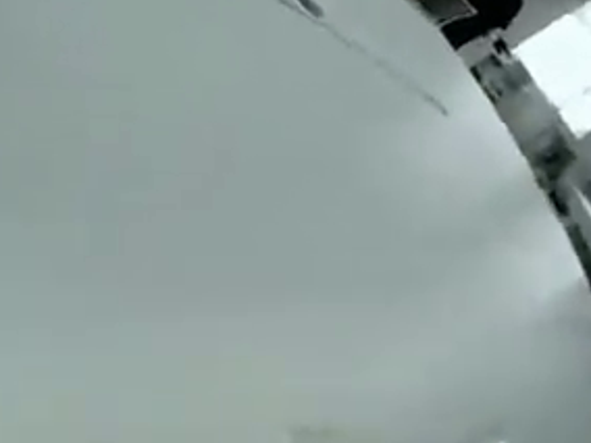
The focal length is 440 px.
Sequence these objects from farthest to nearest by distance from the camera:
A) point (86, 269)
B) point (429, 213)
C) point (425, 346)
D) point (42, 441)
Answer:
1. point (429, 213)
2. point (425, 346)
3. point (86, 269)
4. point (42, 441)

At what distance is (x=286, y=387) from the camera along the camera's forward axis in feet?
0.481

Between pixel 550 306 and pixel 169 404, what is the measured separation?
0.441m

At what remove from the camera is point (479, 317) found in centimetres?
27.8

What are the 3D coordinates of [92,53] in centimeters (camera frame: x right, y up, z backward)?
(-9.1, 7.8, -17.2)

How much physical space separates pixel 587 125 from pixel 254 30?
4521 millimetres

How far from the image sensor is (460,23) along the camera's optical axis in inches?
112.15

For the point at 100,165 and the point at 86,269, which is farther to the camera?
the point at 100,165

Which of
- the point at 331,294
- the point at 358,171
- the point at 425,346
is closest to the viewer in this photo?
the point at 331,294

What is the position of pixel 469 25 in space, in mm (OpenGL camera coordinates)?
(1219, 1498, -2850)

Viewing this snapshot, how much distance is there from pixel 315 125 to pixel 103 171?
0.146m

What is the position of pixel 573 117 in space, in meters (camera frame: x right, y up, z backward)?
(2.745, 1.176, -3.741)

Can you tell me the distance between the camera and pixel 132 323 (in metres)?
0.124

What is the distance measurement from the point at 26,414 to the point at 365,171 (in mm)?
231

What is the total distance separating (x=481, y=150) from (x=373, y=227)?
382 mm

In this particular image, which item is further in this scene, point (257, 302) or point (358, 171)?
point (358, 171)

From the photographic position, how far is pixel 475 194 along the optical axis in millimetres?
416

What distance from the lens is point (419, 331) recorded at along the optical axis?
21.9 cm

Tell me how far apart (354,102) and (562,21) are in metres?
5.123

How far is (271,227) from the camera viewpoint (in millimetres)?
188

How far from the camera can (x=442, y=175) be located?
37.3 centimetres

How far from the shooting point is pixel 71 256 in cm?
12.2

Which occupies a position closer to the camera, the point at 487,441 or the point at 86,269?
the point at 86,269
